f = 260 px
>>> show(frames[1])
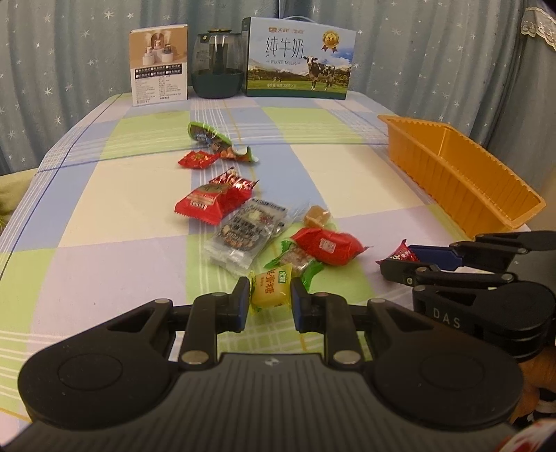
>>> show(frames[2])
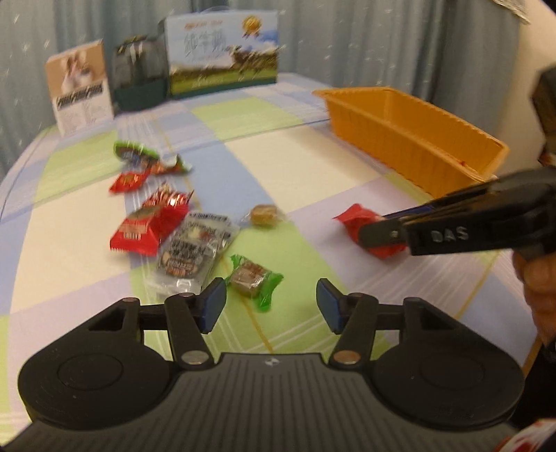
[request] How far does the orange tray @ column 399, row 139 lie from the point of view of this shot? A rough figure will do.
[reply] 266mm.
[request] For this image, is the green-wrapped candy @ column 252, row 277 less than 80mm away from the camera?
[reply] No.
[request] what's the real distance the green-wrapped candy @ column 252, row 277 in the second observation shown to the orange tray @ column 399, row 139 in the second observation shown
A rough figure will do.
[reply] 230mm.
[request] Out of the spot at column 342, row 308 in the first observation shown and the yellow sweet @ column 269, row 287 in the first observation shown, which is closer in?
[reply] The spot at column 342, row 308 in the first observation shown.
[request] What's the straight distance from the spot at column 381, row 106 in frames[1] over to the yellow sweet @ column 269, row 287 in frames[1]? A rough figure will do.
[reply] 702mm.
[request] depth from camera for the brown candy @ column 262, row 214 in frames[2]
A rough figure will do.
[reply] 224mm.
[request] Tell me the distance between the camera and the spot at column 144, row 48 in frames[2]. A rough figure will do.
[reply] 411mm.
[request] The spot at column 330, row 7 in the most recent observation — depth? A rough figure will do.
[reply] 688mm.
